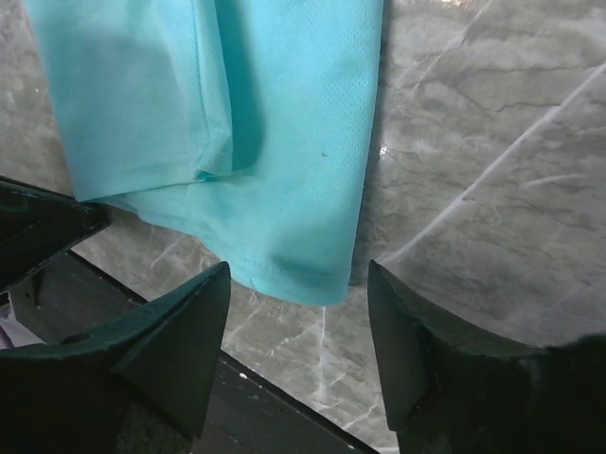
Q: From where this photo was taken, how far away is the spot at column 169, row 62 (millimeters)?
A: About 185 mm.
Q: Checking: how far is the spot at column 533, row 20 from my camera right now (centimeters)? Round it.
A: About 12 cm.
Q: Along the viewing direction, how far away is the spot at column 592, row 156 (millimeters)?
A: About 121 mm.
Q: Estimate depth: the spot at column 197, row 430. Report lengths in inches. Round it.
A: About 4 in.
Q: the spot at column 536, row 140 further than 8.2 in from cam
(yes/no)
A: No.
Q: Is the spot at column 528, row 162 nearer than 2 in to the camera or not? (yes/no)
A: No.
